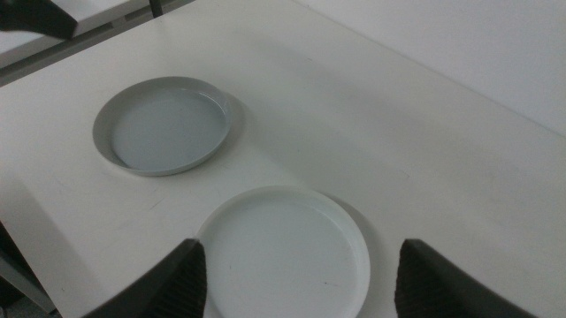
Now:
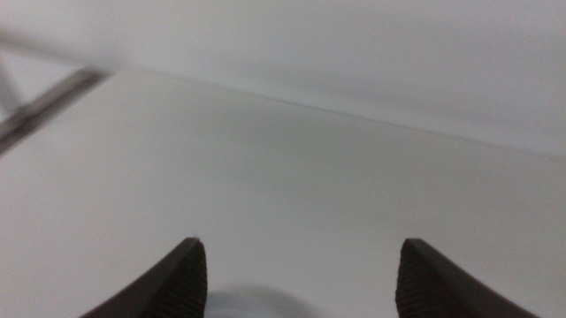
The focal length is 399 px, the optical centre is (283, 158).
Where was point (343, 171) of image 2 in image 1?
[457, 132]
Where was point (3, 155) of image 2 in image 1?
[156, 22]
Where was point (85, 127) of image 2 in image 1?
[230, 20]
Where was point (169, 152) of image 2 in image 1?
[299, 64]
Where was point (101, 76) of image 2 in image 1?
out of view
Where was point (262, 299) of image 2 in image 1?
[351, 210]
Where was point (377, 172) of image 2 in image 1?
[490, 143]
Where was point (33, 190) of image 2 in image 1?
[177, 59]
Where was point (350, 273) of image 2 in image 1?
[437, 218]
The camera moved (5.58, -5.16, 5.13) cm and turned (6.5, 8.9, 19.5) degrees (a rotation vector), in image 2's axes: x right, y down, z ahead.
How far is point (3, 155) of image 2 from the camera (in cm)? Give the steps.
Match in image 1: (156, 22)
Lens distortion: small
Corrected for the turn = (156, 22) rotated by (-6.5, -8.9, -19.5) degrees = (56, 125)
Parallax in x = 56 − 3 = 53 px
Pixels from centre = 56 − 283 = -227 px
Depth = (focal length × move right − pixels from centre × move ahead) / parallax = (399 × 5.58 − (-227) × 5.13) / 53 = (2226.42 − (-1164.51)) / 53 = 3390.93 / 53 = 64.0 cm
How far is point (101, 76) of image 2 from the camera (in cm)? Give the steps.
Match in image 1: out of view, so can't triangulate
Depth ≈ 76.6 cm
